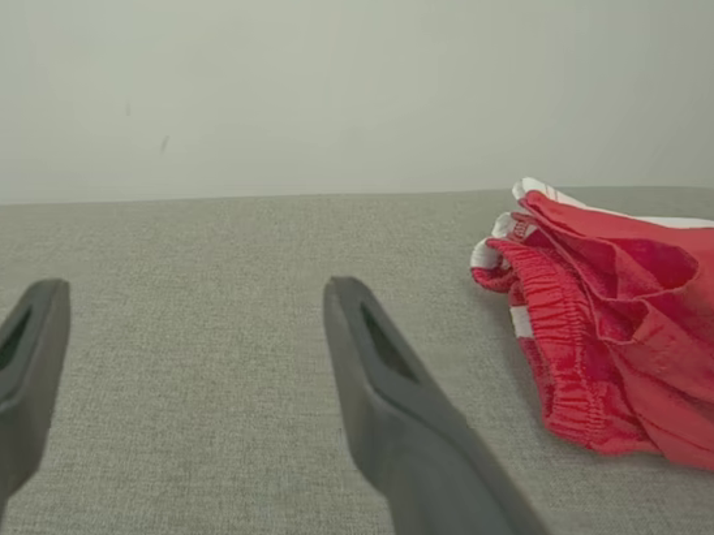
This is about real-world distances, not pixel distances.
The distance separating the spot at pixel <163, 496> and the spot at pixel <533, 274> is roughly 165 mm.
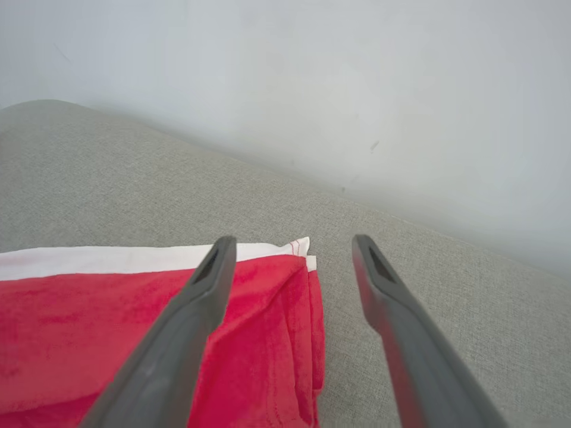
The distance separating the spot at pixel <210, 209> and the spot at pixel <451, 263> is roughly 230 mm.
